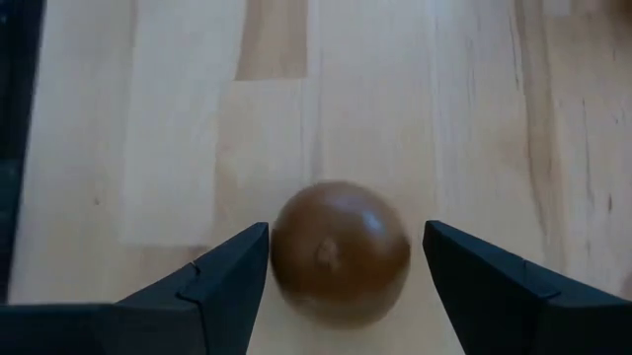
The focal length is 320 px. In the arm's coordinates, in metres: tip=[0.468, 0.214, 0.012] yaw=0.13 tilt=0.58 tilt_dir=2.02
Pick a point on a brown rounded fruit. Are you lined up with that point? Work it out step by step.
Brown rounded fruit: pixel (341, 250)
Going straight down, the gripper lands at: (353, 231)
Gap right in the picture ≈ -0.001 m
Gap up in the picture ≈ -0.006 m
Picture right, in the arm's axes = (cos(yaw), sin(yaw)) = (cos(0.13), sin(0.13)) = (0.992, 0.130)
Picture up, in the arm's axes = (-sin(yaw), cos(yaw)) = (-0.130, 0.992)
Move = gap right × picture right + gap up × picture up = -0.001 × (0.992, 0.130) + (-0.006) × (-0.130, 0.992) = (0.000, -0.006) m
Target = tip + move = (0.468, 0.214) + (0.000, -0.006) = (0.468, 0.208) m
Length of the move = √(0.000² + (-0.006)²) = 0.006 m
Lined up (within 0.02 m)? 0.006 < 0.02, so yes
